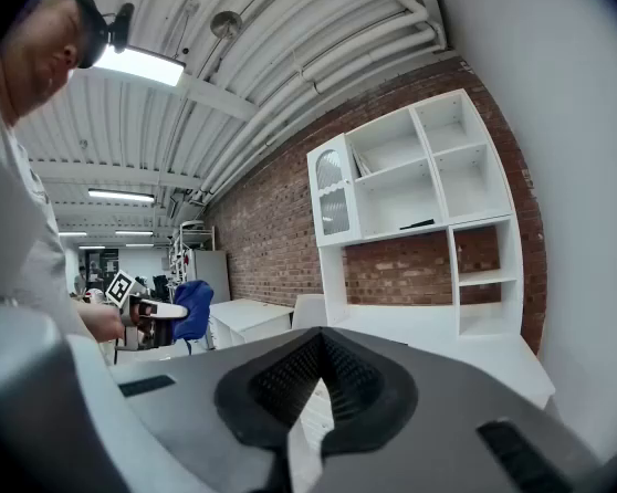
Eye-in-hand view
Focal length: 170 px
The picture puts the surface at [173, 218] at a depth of 3.64 meters.
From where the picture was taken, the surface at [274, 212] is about 1.81 meters away.
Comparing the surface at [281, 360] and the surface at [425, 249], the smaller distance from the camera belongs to the surface at [281, 360].
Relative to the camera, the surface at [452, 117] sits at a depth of 0.59 meters.
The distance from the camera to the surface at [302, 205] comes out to 1.54 meters.
